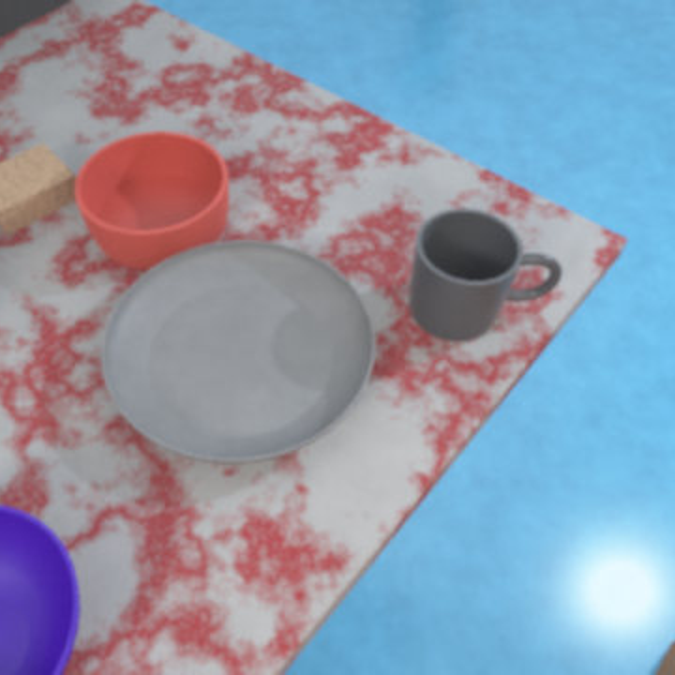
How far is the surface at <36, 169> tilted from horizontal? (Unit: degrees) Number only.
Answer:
0
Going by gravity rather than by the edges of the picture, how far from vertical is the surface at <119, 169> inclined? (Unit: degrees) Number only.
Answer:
6
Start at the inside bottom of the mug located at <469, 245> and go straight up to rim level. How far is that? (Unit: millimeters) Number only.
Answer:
76
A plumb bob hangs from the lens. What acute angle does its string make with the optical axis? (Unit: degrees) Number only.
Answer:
37
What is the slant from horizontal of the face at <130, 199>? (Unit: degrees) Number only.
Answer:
0
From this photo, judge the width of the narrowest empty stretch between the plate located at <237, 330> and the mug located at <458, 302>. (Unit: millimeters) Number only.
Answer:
42
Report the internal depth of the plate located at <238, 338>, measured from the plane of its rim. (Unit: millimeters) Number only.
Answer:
24
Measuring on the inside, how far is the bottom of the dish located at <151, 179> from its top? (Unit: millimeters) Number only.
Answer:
49
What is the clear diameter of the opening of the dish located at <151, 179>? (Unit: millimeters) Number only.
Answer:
133
